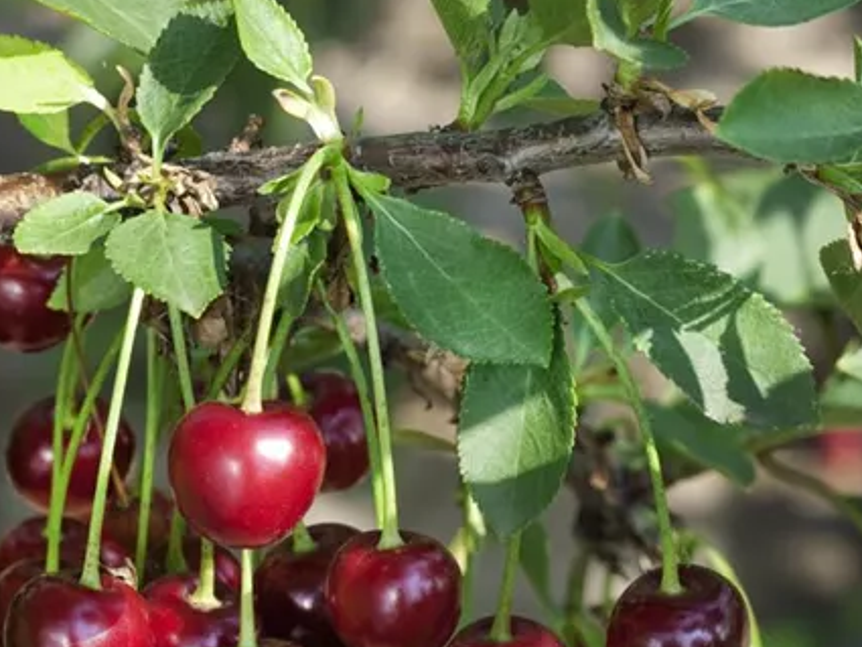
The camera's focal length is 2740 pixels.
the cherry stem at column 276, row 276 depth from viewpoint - 15 inches
